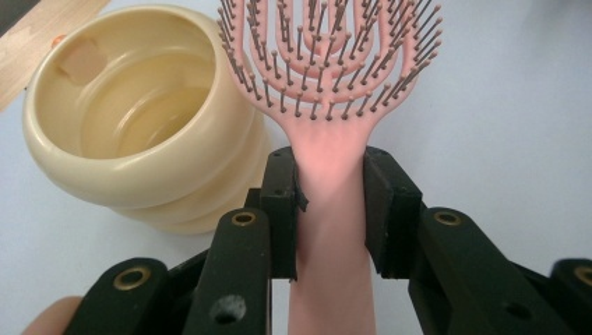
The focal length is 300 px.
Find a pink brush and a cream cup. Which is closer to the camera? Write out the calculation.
Pink brush: at (309, 88), depth ≈ 8.8 cm
Cream cup: at (147, 137), depth ≈ 18.9 cm
Depths: 8.8 < 18.9
Answer: pink brush
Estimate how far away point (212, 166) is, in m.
0.131
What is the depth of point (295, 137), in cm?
9.2
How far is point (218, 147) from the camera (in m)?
0.127
